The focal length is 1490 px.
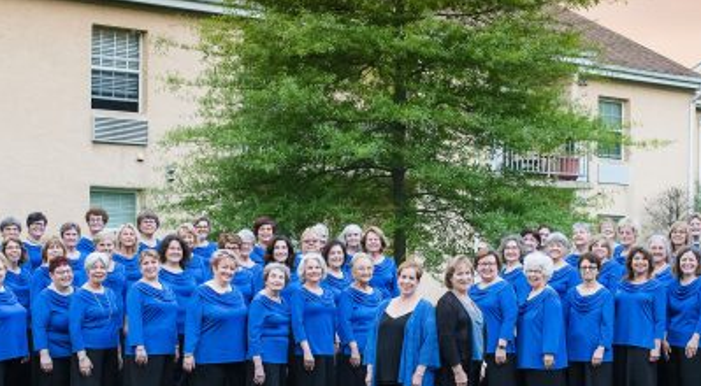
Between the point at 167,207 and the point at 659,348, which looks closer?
the point at 659,348

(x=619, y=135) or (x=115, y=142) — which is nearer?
(x=619, y=135)

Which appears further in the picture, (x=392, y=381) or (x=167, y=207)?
(x=167, y=207)

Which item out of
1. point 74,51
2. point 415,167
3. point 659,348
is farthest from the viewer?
point 74,51

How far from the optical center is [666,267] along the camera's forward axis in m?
14.1

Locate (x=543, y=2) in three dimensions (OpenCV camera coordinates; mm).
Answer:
(2570, -2536, 19812)

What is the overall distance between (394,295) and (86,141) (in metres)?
13.0

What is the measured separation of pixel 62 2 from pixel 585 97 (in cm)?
1199

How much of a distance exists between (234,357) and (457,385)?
2.63 m

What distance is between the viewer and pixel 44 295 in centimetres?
1368

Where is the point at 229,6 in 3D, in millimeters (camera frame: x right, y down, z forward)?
(-1654, -2555, 20455)

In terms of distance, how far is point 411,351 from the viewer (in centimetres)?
1177

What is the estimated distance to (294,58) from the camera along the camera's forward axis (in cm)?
1924

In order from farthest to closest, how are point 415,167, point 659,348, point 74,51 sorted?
point 74,51 > point 415,167 > point 659,348

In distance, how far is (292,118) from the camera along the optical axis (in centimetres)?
1914

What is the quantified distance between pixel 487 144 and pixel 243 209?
3.32m

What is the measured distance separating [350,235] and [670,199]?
22.1 meters

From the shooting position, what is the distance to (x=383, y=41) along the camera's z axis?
18771 mm

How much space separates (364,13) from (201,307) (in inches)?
278

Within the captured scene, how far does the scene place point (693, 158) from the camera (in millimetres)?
37912

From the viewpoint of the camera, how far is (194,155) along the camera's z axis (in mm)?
21931

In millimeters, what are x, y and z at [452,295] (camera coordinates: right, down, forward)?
(819, 826, 11978)

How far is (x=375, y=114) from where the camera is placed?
1899 cm
